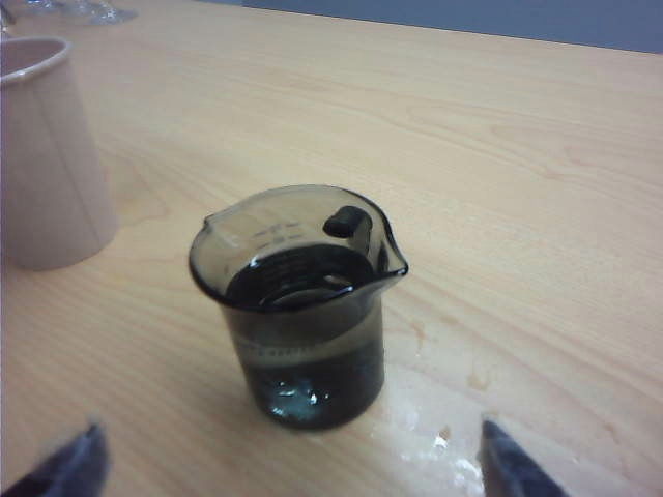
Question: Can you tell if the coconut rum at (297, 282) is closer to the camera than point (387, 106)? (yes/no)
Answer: yes

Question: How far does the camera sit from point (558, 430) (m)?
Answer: approx. 0.148 m

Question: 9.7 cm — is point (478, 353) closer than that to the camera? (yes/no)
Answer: no

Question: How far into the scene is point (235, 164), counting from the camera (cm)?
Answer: approx. 30.7 cm

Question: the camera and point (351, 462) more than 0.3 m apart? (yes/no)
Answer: no

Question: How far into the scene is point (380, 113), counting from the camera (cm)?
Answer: approx. 34.9 cm

